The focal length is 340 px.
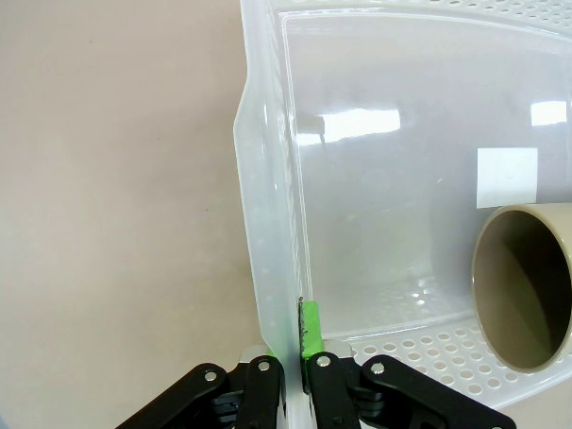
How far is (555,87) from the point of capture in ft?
0.544

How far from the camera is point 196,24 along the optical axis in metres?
0.178

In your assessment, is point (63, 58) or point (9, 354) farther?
point (9, 354)

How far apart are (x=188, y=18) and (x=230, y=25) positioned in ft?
0.092

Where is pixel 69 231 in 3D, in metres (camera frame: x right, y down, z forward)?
(-0.156, 0.012, 0.213)

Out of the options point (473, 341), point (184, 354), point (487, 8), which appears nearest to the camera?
point (487, 8)

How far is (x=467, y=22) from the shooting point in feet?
0.526

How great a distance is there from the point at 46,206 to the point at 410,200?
25.0 cm

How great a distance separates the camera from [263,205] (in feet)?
0.336

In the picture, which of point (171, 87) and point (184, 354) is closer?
point (171, 87)

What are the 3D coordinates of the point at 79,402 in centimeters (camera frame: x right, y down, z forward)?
(-20.0, 18.2, 25.4)

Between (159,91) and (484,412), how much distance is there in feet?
0.709

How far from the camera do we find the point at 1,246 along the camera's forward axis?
0.724ft

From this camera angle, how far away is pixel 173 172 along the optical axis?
19.9 cm

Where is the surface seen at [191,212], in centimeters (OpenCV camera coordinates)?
(-5.8, -0.1, 20.3)

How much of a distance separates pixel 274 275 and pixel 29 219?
8.79 inches

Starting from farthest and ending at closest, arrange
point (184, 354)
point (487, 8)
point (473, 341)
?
point (184, 354) → point (473, 341) → point (487, 8)

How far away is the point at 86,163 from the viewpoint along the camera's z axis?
0.660 feet

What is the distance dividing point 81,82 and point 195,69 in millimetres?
84

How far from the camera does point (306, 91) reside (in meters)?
0.176

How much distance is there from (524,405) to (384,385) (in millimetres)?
271

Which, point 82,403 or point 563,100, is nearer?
point 563,100

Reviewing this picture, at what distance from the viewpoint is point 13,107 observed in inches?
7.68
